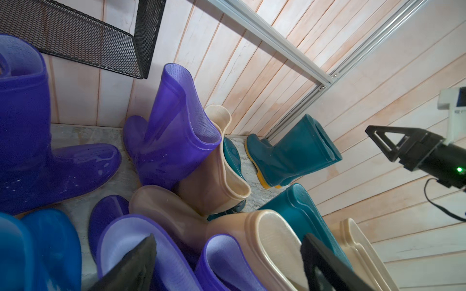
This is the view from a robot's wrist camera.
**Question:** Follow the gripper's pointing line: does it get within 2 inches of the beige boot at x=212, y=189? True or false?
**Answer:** False.

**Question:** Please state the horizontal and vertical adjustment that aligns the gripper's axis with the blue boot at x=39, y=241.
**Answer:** The sideways and vertical offset from the gripper's axis to the blue boot at x=39, y=241 is 10.9 inches to the left and 5.2 inches down.

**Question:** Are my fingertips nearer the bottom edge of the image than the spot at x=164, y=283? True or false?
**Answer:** False.

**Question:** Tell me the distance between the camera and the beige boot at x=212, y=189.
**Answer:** The depth is 10.2 inches.

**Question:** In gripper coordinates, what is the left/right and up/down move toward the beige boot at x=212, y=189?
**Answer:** Move 1.0 inches to the left and 3.3 inches down.

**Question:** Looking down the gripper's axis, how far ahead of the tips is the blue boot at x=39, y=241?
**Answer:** That'd be 3.6 inches.

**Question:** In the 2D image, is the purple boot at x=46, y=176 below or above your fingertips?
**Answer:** The purple boot at x=46, y=176 appears above the fingertips in the 2D image.

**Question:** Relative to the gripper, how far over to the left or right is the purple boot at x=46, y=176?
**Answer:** About 11.3 inches to the left.

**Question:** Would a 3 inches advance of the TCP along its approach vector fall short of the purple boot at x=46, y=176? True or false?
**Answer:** True.

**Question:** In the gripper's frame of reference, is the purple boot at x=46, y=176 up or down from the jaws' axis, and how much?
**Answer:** Move the gripper 2.5 inches down.

